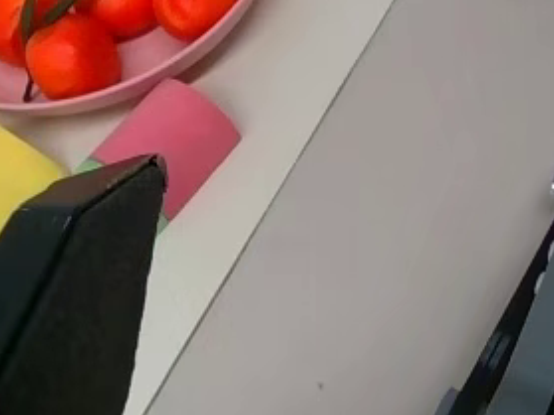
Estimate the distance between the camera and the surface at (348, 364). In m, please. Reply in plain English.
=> 0.280 meters from the camera.
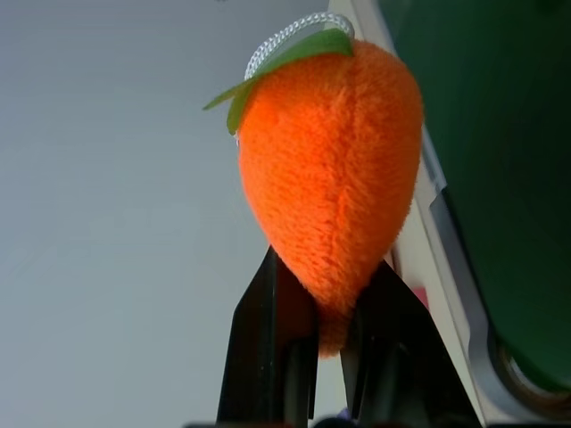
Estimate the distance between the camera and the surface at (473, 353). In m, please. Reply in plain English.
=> 0.137 meters from the camera.
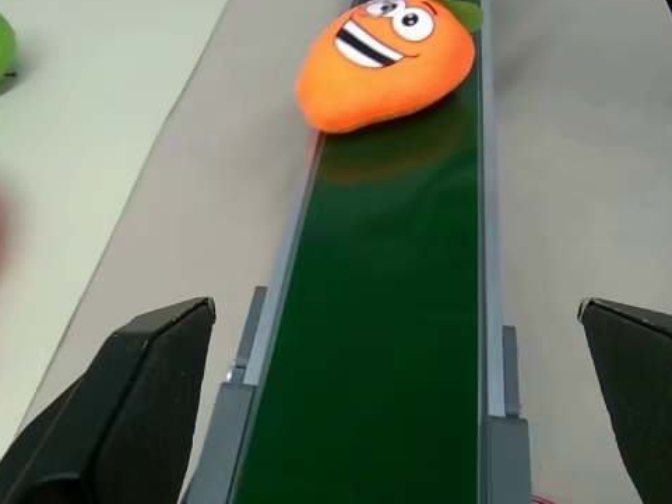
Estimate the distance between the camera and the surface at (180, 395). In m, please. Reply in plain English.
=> 0.084 meters from the camera.
